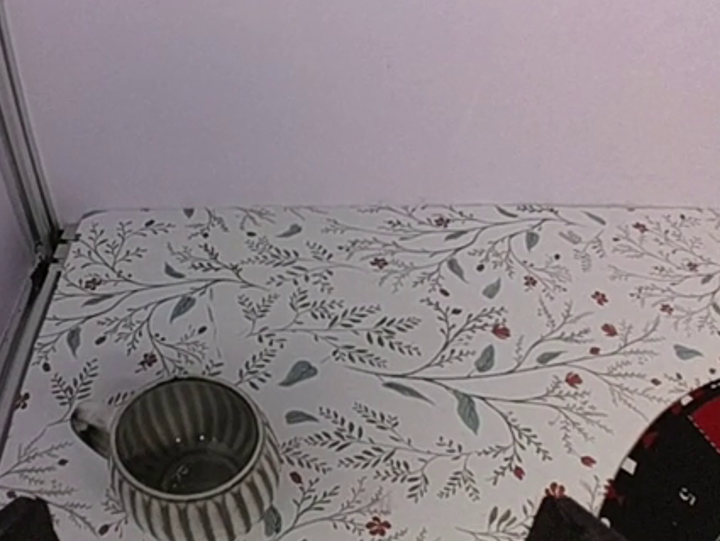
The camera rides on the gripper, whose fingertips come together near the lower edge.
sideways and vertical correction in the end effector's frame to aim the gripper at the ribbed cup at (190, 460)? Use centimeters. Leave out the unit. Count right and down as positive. (-6.5, 18.9)
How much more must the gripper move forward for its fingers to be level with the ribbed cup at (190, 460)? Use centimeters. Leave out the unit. 19.5
